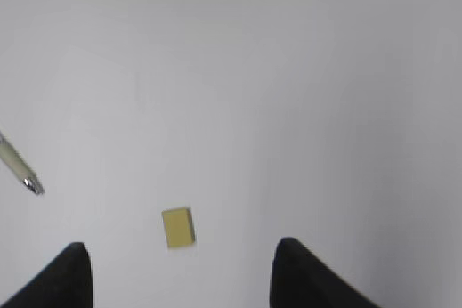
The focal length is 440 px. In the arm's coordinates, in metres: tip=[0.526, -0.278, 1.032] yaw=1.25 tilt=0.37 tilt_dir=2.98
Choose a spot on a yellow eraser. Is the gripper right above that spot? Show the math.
Yellow eraser: pixel (178, 228)
Going straight down, the gripper lands at: (196, 196)
Gap right in the image ≈ -0.015 m
Gap up in the image ≈ -0.025 m
Image right, in the arm's axes = (cos(yaw), sin(yaw)) = (cos(1.25), sin(1.25)) = (0.315, 0.949)
Image up, in the arm's axes = (-sin(yaw), cos(yaw)) = (-0.949, 0.315)
Move = gap right * image right + gap up * image up = -0.015 * (0.315, 0.949) + (-0.025) * (-0.949, 0.315) = (0.019, -0.022) m
New position = tip + move = (0.526, -0.278) + (0.019, -0.022) = (0.545, -0.300) m
Length of the move = sqrt(0.019^2 + (-0.022)^2) = 0.029 m
Lined up (within 0.02 m)? 0.029 >= 0.02, so no
